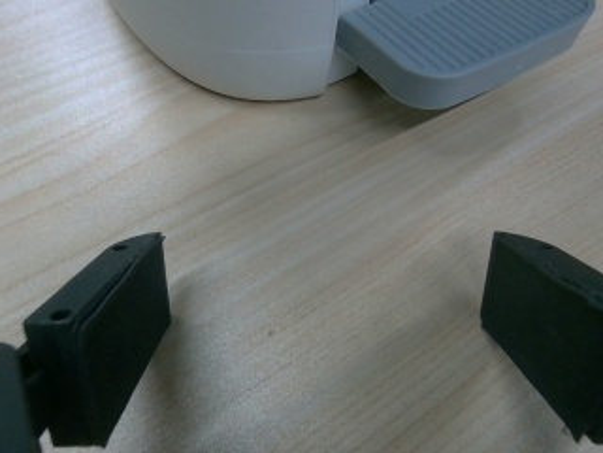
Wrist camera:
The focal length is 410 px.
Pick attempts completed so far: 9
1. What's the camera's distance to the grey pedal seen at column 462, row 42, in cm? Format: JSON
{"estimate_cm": 11.1}
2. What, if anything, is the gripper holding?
Nothing
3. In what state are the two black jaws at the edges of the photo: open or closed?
Open
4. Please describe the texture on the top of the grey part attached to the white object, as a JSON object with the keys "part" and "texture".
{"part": "grey part", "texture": "parallel ridges"}
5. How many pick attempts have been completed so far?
9 attempts
